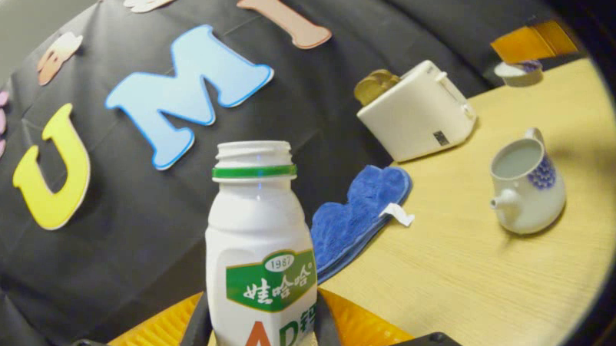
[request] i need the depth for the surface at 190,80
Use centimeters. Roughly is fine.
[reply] roughly 52cm
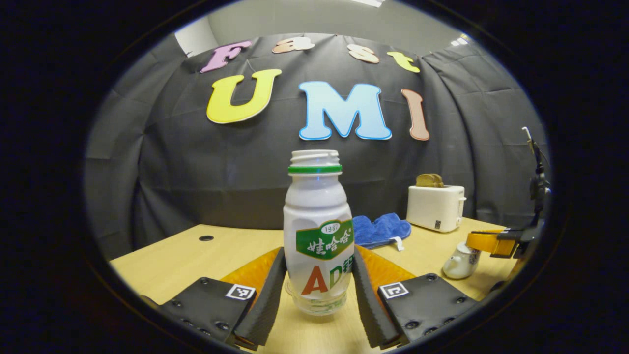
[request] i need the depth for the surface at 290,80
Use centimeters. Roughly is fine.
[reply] roughly 57cm
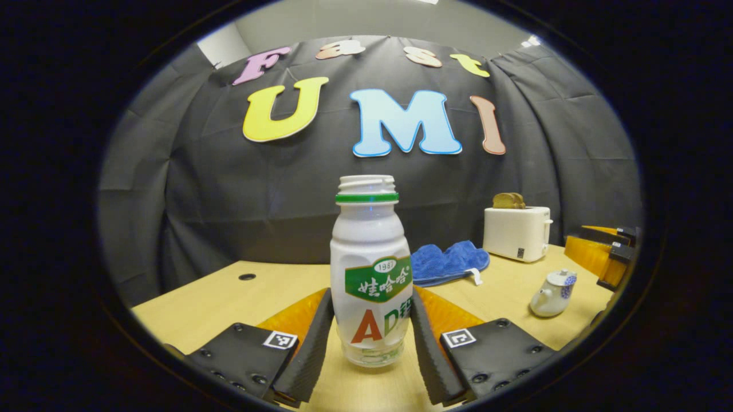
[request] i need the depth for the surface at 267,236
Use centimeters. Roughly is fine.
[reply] roughly 56cm
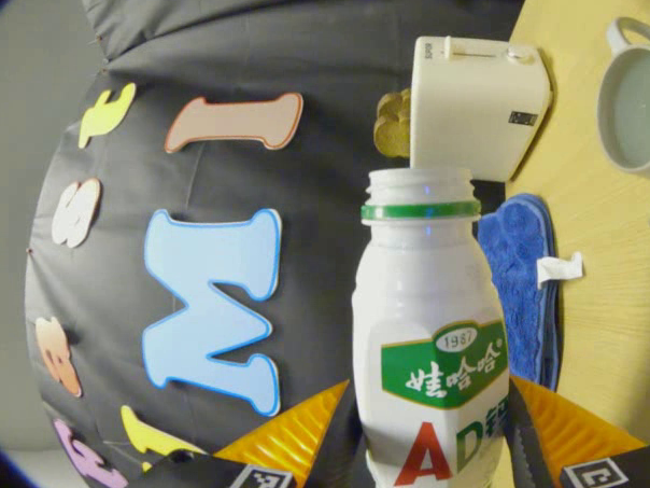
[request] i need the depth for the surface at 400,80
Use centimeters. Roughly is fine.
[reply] roughly 62cm
